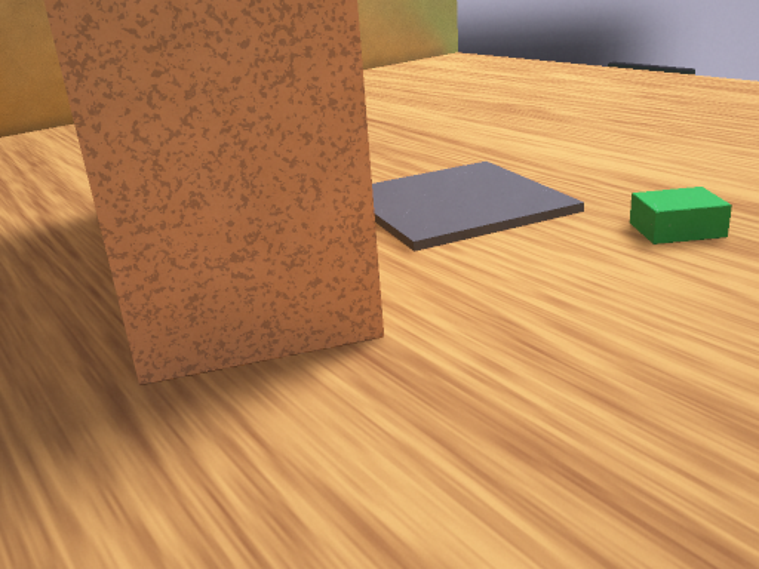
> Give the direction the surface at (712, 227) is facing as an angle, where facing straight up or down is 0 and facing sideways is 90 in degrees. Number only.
90
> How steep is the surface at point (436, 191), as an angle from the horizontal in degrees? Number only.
0
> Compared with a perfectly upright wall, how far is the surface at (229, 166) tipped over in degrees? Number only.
0
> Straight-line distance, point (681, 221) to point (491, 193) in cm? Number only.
11.8
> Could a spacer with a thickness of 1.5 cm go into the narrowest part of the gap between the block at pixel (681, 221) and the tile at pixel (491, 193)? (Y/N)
Y.
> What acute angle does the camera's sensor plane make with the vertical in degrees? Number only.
25
